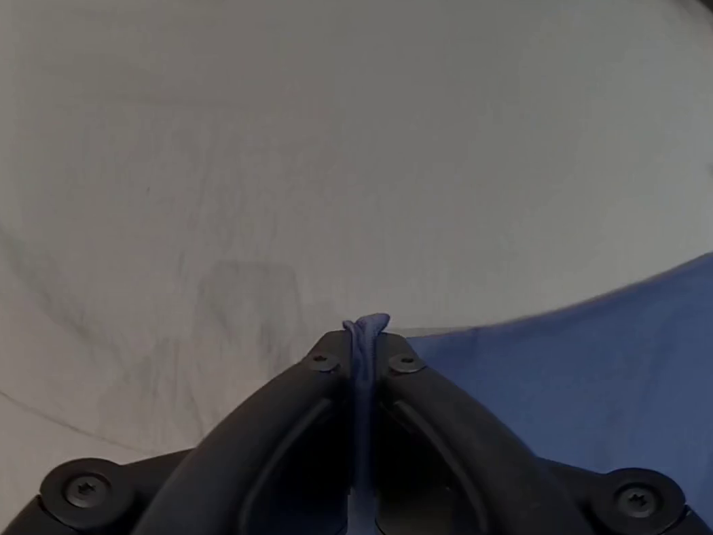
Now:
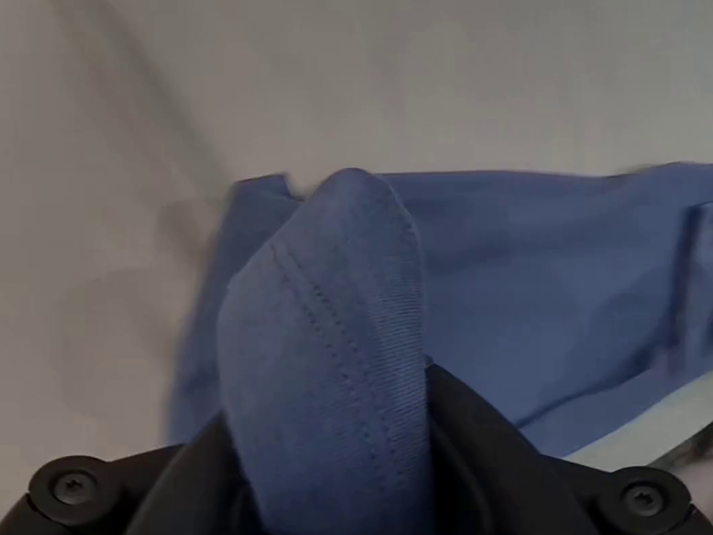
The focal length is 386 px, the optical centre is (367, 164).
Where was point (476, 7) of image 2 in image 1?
hidden
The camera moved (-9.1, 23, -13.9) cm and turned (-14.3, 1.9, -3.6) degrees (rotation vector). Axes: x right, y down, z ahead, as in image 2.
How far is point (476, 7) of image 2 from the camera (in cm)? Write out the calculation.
In image 1: hidden, so can't triangulate
Estimated depth ≈ 31.3 cm
